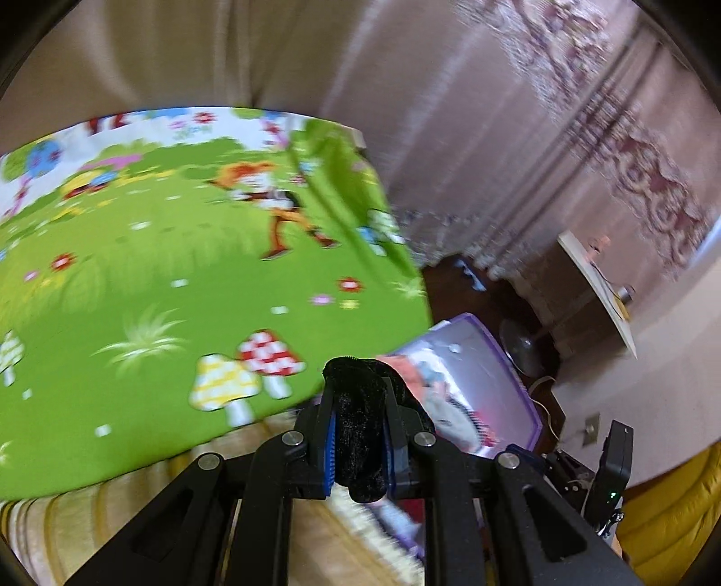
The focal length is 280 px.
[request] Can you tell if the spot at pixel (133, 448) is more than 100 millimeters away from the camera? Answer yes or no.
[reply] yes
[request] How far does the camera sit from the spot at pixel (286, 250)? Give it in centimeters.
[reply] 35.5 centimeters
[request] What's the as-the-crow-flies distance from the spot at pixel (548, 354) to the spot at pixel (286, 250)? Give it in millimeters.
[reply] 1830 millimeters
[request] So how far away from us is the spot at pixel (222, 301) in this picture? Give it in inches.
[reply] 10.8 inches
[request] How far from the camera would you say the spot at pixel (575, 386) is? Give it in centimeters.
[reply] 118.6 centimeters
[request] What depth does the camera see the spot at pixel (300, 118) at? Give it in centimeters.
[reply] 49.2 centimeters
